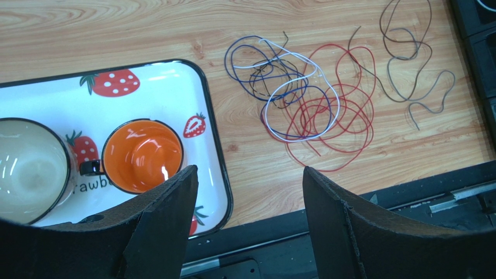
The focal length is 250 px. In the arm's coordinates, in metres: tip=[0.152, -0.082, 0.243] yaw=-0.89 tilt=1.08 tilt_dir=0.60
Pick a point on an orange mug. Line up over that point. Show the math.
Orange mug: pixel (140, 162)
Going straight down, the gripper lands at: (228, 184)
Gap right in the picture ≈ -0.125 m
Gap up in the picture ≈ 0.029 m
Picture right, in the arm's axes = (cos(yaw), sin(yaw)) = (cos(-0.89), sin(-0.89)) = (0.629, -0.777)
Picture up, in the arm's axes = (-sin(yaw), cos(yaw)) = (0.777, 0.629)
Move = gap right × picture right + gap up × picture up = -0.125 × (0.629, -0.777) + 0.029 × (0.777, 0.629) = (-0.056, 0.115) m
New position = tip + move = (0.152, -0.082) + (-0.056, 0.115) = (0.096, 0.033) m
Length of the move = √((-0.056)² + 0.115²) = 0.128 m
Lined up already (within 0.02 m)? 0.128 ≥ 0.02, so no
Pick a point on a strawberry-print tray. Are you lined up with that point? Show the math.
Strawberry-print tray: pixel (81, 103)
Going straight down, the gripper lands at: (228, 184)
Gap right in the picture ≈ -0.217 m
Gap up in the picture ≈ 0.114 m
Picture right, in the arm's axes = (cos(yaw), sin(yaw)) = (cos(-0.89), sin(-0.89)) = (0.629, -0.777)
Picture up, in the arm's axes = (-sin(yaw), cos(yaw)) = (0.777, 0.629)
Move = gap right × picture right + gap up × picture up = -0.217 × (0.629, -0.777) + 0.114 × (0.777, 0.629) = (-0.048, 0.240) m
New position = tip + move = (0.152, -0.082) + (-0.048, 0.240) = (0.104, 0.158) m
Length of the move = √((-0.048)² + 0.240²) = 0.245 m
Lined up (within 0.02 m)? 0.245 ≥ 0.02, so no
